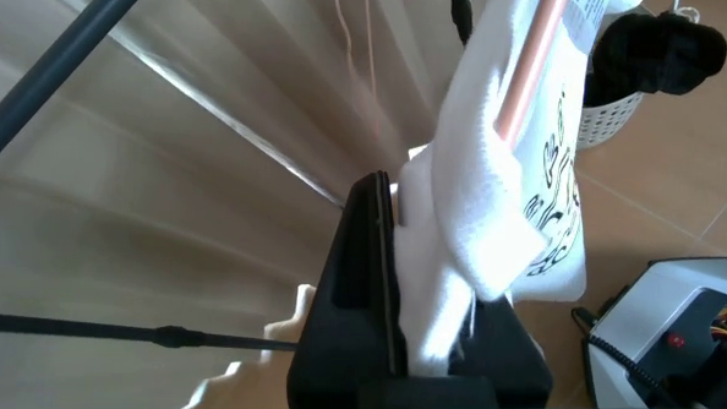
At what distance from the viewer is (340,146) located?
112.7 cm

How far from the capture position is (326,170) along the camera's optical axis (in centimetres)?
111.5

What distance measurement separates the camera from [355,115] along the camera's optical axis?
1.048 meters

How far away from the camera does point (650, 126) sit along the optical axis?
1.279 meters

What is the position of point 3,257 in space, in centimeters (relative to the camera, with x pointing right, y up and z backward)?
(-59.4, -8.8, -66.8)

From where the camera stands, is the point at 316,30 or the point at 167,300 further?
the point at 167,300

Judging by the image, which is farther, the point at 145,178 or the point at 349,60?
the point at 349,60

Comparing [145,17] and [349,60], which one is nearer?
[145,17]

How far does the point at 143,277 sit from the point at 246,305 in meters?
0.410

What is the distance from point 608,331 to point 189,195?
0.984 metres

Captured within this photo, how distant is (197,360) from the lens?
4.278ft

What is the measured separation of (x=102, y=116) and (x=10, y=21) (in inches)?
6.81

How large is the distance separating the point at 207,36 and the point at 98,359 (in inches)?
31.68

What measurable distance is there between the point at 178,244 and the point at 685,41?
1.306 meters

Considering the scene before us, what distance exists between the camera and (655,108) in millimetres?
1294

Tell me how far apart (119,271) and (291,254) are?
0.512 meters

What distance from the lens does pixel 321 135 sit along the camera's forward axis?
103.9 centimetres

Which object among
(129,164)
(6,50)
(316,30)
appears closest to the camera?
(6,50)

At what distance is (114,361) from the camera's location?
39.77 inches

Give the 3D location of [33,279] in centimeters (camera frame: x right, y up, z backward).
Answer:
(-59.4, -13.6, -72.8)

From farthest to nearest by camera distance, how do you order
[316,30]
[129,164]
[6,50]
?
[316,30], [129,164], [6,50]

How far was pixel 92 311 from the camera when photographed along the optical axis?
34.07 inches

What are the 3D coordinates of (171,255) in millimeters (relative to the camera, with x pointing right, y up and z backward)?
(-432, -115, -914)
